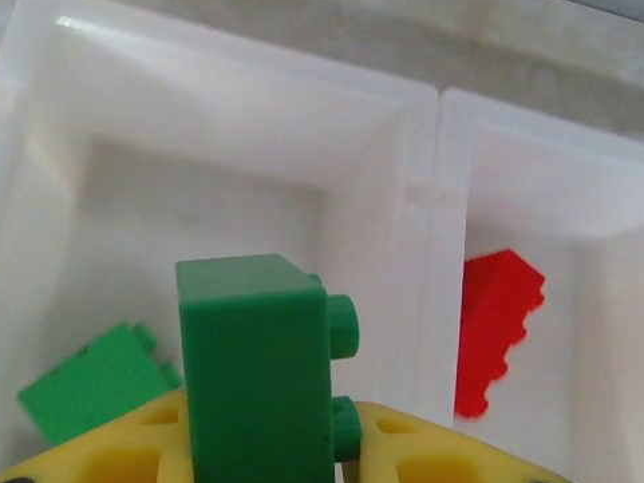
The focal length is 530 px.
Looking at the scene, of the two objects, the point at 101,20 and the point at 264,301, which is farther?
the point at 101,20

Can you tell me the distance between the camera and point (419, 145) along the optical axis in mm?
155

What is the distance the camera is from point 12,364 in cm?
15.3

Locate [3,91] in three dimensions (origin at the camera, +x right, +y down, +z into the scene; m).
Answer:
(-0.079, -0.037, 0.123)

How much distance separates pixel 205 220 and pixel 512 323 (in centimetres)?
12.3

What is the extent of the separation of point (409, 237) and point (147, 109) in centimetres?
9.4

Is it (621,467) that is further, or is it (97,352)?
(621,467)

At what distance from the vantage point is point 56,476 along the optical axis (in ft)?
0.205

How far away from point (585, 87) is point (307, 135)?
0.181m

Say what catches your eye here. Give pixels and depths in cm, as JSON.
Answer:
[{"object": "white tray", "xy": [425, 183], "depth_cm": 15.2}, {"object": "upright green brick", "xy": [256, 398], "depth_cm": 6.8}, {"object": "red brick", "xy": [497, 324], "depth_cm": 19.8}]

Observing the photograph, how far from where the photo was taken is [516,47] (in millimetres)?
275

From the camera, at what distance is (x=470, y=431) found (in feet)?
0.730

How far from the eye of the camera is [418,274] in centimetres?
14.5

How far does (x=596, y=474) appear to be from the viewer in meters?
0.226

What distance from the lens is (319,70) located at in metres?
0.151

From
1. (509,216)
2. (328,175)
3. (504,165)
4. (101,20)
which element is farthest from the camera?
(509,216)

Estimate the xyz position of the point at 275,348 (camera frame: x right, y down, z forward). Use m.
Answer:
(-0.006, 0.014, 0.068)

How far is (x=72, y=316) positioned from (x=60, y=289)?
0.037 ft
